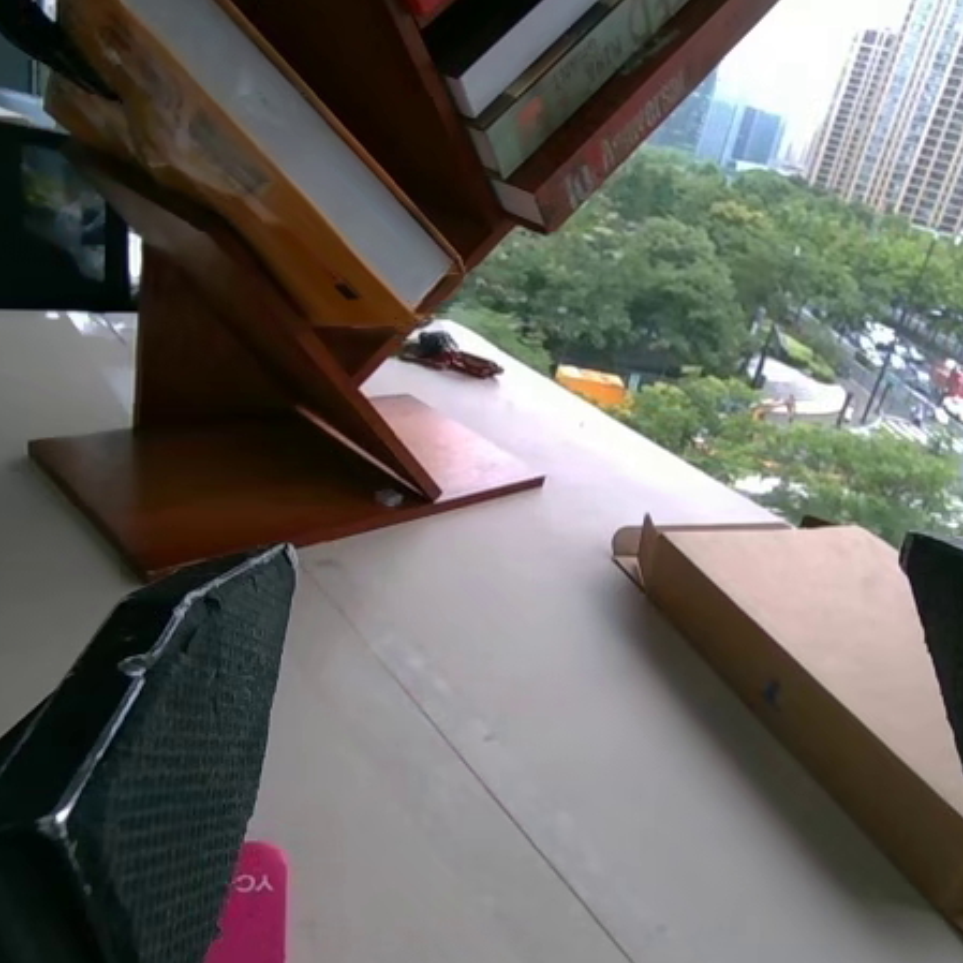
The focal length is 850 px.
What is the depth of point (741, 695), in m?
0.41
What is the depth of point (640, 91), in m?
0.39
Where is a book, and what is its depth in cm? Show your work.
Location: (691, 43)
Edges: (629, 63), (672, 108)
Size in the image = sqrt((672 - 629)^2 + (108 - 63)^2) = 62 px
True size ≈ 2.9 cm
Depth = focal length * true size / size in the image = 850 * 2.9 / 62 = 39.8 cm
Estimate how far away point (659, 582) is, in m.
0.47
